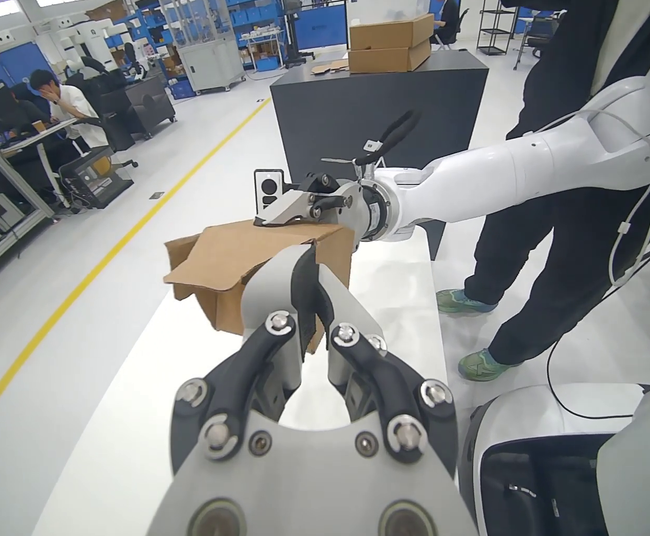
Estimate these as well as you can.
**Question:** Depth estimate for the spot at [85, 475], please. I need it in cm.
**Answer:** 33.8 centimetres.

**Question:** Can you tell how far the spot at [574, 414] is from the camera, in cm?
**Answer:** 57.7 centimetres.

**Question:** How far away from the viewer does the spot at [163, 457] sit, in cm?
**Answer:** 35.6 centimetres.

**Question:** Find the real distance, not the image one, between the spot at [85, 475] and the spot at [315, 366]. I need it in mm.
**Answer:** 406 millimetres.

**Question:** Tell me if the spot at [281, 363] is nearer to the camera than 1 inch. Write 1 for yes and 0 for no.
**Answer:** 0

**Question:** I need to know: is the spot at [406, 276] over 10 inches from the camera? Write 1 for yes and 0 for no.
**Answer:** 1

